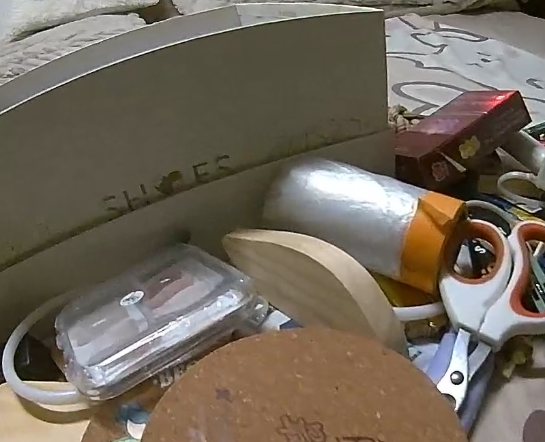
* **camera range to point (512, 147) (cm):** 24.1
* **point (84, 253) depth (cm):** 18.9
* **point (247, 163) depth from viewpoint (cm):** 20.6
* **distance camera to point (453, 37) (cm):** 69.7
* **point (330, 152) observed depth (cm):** 21.6
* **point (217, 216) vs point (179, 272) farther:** point (217, 216)
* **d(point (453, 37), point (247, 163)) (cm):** 68.8
